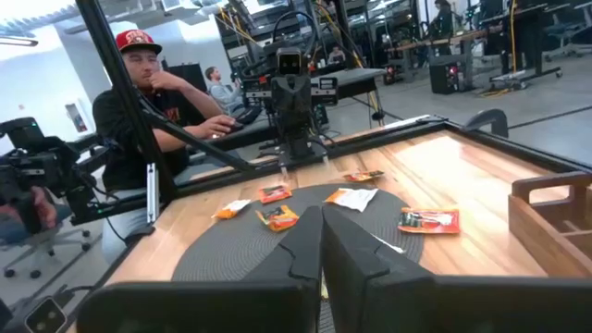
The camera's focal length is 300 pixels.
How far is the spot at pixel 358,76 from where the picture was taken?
1.067 meters
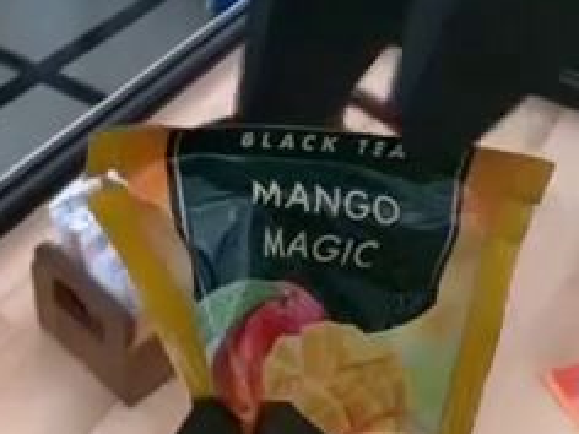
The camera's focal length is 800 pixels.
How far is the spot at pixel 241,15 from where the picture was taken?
0.683 meters
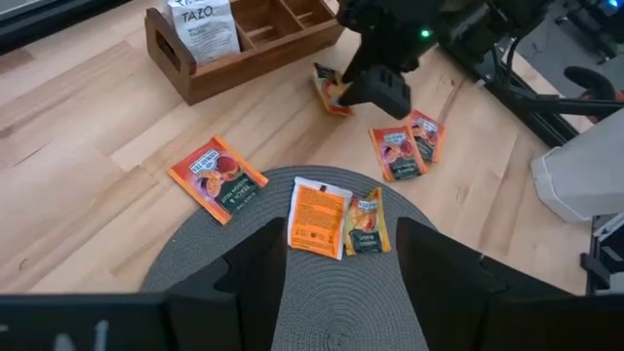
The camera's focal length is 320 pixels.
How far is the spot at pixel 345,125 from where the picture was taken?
0.413 meters
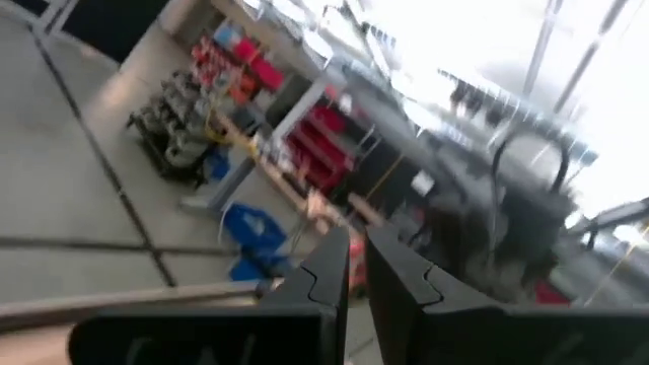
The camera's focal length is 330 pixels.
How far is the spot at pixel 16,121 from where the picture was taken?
2.171 meters
